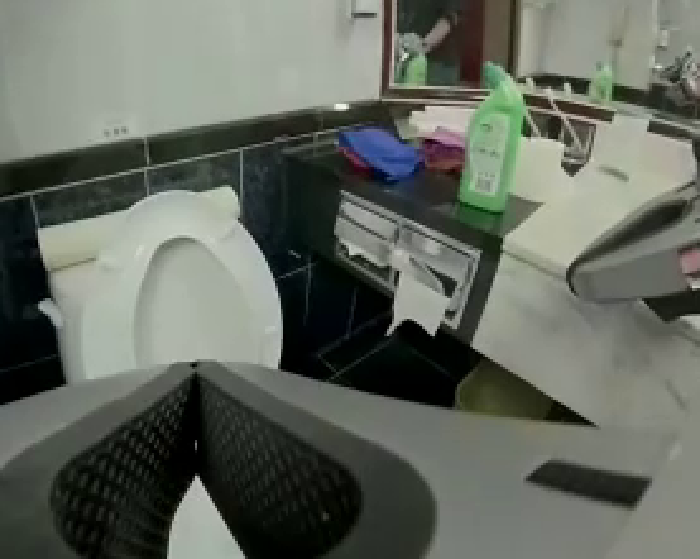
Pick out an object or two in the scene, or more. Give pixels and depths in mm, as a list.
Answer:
- seat [173, 292]: 591 mm

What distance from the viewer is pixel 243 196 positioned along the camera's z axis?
2.873ft

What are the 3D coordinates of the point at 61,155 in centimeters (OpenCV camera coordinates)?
(-49.7, -20.3, 51.5)

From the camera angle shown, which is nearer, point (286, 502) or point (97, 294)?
point (286, 502)

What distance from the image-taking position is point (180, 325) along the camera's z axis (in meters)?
0.626

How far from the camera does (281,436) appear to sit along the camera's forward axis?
0.083 m

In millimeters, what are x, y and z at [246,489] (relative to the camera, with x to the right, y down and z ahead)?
(-22, 54, 93)

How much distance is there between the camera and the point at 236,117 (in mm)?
759

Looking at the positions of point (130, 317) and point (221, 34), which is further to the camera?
point (221, 34)

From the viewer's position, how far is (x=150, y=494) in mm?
87

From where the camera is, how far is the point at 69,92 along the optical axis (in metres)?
0.472

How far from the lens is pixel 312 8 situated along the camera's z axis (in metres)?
0.765

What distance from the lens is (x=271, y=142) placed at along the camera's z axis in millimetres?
858

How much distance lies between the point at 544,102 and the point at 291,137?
693 mm

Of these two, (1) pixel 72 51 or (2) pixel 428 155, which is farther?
(2) pixel 428 155

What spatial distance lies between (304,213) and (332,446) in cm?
89.4

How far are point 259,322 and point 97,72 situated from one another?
1.788 feet

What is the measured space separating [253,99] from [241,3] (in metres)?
0.216
